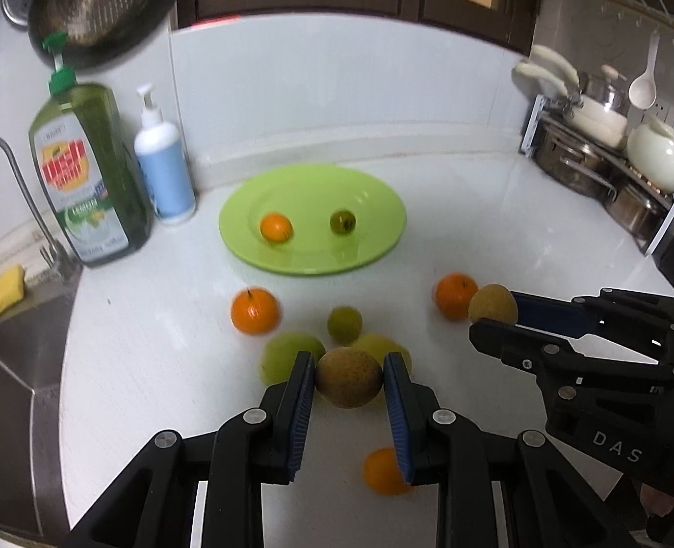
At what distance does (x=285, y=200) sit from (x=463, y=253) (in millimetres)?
235

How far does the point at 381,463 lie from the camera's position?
15.5cm

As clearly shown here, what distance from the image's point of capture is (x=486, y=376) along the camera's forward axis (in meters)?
0.223

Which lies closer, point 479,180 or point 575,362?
point 575,362

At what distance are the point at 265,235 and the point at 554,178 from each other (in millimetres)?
636

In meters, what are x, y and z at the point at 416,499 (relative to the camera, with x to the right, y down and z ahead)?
(0.053, 0.153, 0.158)

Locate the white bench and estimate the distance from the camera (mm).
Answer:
(156, 368), 220 mm

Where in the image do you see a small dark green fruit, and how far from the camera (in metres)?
(343, 221), 0.321 metres

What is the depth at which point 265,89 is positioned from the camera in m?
0.365

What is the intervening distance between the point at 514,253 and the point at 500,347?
26.8cm

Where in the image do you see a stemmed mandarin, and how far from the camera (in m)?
(255, 312), 0.230 m

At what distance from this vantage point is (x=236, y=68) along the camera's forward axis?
32.5cm

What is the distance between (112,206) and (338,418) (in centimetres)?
32.1

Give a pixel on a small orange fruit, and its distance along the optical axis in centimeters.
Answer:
[276, 227], 31.3 centimeters

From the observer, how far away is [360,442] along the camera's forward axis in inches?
7.45

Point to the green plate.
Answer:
(377, 235)

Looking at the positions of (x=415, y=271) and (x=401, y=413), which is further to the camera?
(x=415, y=271)

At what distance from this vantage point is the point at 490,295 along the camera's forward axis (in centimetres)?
14.5

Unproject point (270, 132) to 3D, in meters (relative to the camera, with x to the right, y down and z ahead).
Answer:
(-0.103, -0.216, 0.417)

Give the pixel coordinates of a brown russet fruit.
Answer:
[349,376]

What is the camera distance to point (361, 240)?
32.6cm

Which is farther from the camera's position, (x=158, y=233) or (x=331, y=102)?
(x=331, y=102)

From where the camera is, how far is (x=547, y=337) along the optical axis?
108 millimetres
